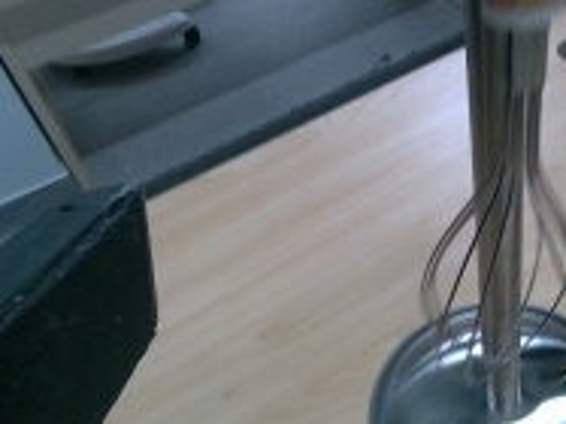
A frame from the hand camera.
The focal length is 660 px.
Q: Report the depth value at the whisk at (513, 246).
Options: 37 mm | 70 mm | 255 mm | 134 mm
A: 255 mm
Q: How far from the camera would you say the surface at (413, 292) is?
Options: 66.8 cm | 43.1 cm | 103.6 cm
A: 43.1 cm
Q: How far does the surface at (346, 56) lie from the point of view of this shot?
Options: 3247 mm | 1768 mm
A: 1768 mm
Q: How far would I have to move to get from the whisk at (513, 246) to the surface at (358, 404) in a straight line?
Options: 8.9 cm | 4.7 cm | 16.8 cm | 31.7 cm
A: 16.8 cm
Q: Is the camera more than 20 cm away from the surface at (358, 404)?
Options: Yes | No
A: Yes
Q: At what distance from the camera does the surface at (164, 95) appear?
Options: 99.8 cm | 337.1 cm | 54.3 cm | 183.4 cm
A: 183.4 cm
